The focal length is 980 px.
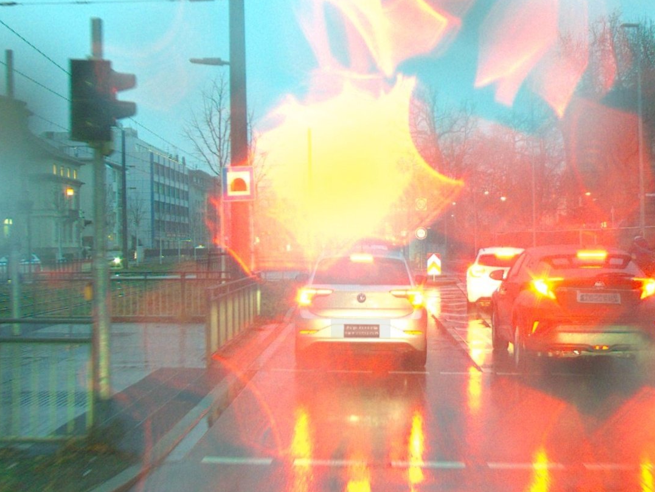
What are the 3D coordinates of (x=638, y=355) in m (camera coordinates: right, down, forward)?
(3.44, 1.16, 10.69)

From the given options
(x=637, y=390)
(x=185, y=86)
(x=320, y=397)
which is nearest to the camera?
(x=637, y=390)

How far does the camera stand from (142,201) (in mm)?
17838

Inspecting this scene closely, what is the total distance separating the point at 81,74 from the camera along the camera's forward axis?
9.33 meters

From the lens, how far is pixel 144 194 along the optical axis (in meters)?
17.7

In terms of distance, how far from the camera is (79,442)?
708cm

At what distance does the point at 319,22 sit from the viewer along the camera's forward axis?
17.8m

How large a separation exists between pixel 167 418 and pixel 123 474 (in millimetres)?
2131

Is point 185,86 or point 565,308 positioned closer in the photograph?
point 565,308

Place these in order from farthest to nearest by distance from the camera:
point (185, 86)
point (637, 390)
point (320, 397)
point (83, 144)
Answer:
point (185, 86) → point (320, 397) → point (637, 390) → point (83, 144)

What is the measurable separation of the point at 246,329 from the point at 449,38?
23.7 m

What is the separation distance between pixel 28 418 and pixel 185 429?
1.52 metres

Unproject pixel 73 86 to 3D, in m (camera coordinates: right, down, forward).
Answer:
(-2.39, -1.43, 9.42)

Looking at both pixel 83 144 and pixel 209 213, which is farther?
pixel 209 213

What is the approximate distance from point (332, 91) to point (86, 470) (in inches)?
477

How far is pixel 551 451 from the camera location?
11.2 meters

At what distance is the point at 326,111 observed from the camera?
59.0 feet

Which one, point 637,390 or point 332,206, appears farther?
point 332,206

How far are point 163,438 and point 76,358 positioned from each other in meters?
1.03

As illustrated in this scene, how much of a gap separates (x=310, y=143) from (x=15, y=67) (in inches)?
204

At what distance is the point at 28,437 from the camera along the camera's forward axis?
7.12m

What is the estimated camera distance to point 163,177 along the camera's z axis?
1776 cm

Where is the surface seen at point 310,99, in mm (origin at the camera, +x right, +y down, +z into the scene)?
(-305, -2531, 17873)
